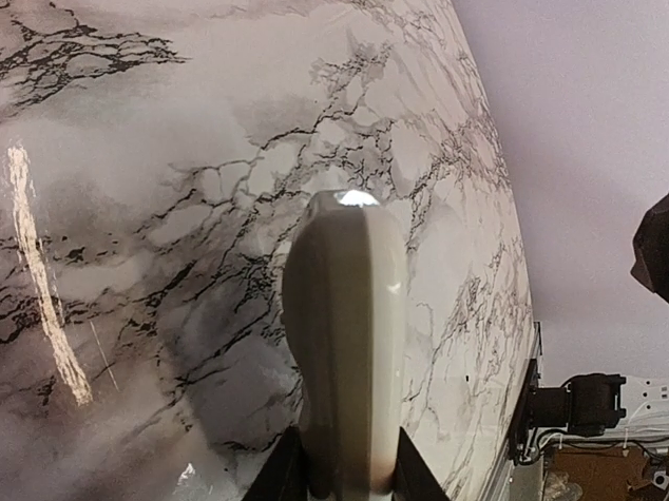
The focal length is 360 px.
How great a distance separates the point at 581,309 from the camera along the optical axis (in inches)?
21.79

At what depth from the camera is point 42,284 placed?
0.069m

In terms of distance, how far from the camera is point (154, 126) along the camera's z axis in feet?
0.325

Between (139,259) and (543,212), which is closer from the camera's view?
(139,259)

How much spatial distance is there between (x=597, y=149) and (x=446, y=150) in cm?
40.0

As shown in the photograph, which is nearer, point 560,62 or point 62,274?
point 62,274

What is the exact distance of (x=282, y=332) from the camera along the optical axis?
12.9 centimetres

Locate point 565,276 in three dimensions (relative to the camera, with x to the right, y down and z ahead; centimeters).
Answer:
(42.5, 4.7, 56.2)

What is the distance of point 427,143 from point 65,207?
251mm

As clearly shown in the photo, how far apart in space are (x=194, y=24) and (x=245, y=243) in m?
0.089

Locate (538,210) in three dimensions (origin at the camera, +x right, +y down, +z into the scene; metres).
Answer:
(0.367, -0.074, 0.568)

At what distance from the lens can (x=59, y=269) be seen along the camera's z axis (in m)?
0.073

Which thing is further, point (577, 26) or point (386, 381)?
point (577, 26)

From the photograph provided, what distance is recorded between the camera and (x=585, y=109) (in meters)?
0.474

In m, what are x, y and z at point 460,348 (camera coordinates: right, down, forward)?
(0.100, 0.077, 0.263)

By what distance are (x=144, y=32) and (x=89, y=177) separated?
0.057 m

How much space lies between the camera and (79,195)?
79 mm

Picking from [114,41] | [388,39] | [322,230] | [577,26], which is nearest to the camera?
[322,230]

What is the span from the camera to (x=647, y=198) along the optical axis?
442 millimetres

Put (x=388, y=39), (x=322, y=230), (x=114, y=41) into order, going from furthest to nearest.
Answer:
(x=388, y=39)
(x=114, y=41)
(x=322, y=230)

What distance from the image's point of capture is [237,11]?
130 millimetres

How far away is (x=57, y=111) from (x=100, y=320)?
60mm

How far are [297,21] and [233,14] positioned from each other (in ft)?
0.146
